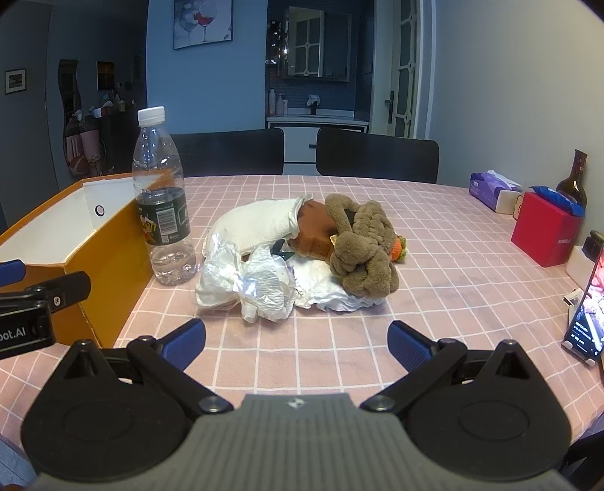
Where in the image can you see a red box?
[546, 234]

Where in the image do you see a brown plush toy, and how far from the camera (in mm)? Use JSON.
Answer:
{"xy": [362, 249], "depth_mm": 293}

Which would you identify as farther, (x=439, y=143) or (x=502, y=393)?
(x=439, y=143)

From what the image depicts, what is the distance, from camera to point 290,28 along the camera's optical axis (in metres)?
1.829

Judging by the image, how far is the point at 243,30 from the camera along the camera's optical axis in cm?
143.8

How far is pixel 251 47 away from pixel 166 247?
1844 mm

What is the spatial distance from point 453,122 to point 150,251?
43.84 inches

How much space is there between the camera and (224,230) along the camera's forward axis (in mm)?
371

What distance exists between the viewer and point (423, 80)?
3.360 feet

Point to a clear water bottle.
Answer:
(164, 196)

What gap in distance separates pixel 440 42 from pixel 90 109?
315.4cm

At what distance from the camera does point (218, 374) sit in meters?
0.229

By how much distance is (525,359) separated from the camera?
0.220 feet

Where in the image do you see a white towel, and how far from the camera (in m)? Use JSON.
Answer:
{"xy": [261, 223], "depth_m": 0.375}

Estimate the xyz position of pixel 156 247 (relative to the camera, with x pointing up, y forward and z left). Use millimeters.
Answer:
(8, 311, 169)

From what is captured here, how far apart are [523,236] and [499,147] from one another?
409 mm

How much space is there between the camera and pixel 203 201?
575mm

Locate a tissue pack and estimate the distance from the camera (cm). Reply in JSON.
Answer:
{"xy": [491, 187], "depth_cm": 60.9}

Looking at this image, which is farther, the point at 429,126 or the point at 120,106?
the point at 120,106

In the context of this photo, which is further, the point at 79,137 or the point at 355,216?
the point at 79,137

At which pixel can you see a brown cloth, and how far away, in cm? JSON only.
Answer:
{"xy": [313, 234], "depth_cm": 34.4}

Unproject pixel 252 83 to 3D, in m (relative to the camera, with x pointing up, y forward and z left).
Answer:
(1.168, 1.657, 0.301)

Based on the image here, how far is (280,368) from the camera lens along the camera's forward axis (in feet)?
0.786
